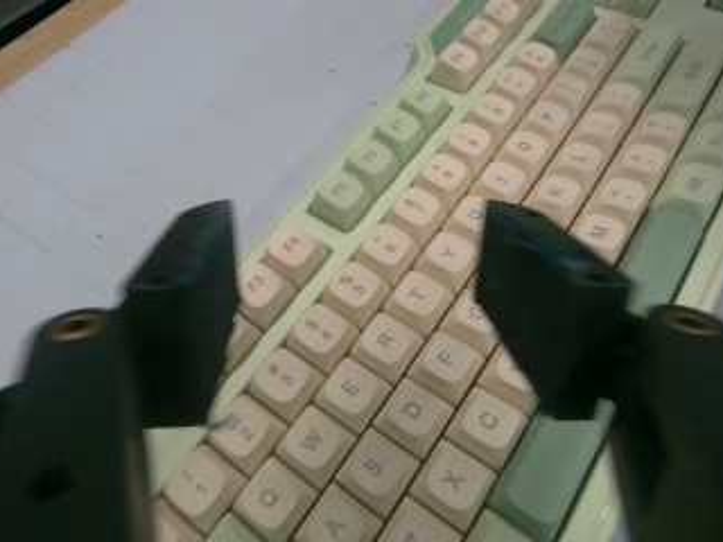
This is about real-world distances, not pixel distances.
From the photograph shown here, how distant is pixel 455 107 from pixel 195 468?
16.9 cm

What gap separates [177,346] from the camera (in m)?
0.076

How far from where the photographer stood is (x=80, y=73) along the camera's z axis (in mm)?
316

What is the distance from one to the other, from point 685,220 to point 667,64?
0.084 meters

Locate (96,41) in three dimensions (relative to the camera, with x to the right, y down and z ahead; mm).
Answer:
(-188, -163, 335)

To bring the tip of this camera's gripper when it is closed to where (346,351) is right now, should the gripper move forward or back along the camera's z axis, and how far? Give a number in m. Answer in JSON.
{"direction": "forward", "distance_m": 0.049}

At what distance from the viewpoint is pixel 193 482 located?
0.134 meters

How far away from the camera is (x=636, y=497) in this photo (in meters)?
0.071

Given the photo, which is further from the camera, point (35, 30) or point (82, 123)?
point (35, 30)

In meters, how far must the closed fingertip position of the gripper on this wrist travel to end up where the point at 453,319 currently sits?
0.061

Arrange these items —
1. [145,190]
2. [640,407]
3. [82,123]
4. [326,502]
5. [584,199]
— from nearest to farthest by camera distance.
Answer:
[640,407] < [326,502] < [584,199] < [145,190] < [82,123]

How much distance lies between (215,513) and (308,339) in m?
0.055

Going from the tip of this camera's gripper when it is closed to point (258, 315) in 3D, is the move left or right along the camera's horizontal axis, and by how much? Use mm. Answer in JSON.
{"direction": "left", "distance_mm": 32}

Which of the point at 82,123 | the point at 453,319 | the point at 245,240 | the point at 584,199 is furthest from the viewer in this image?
the point at 82,123

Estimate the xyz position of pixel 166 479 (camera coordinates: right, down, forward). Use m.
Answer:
(-0.057, 0.060, 0.138)

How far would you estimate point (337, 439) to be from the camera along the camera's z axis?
140 millimetres

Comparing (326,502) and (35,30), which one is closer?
(326,502)

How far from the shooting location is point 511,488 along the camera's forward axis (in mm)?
131

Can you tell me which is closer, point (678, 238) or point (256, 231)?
point (678, 238)

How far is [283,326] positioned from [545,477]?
0.289ft

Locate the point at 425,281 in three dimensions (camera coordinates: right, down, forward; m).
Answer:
(0.021, 0.003, 0.163)

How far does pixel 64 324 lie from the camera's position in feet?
0.238

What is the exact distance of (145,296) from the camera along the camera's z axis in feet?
0.241

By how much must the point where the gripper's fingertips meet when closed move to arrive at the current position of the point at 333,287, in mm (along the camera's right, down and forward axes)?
(-8, 10, 53)

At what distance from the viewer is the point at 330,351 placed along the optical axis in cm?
15.2

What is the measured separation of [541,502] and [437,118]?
0.143 meters

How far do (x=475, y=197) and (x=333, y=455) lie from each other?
0.101 meters
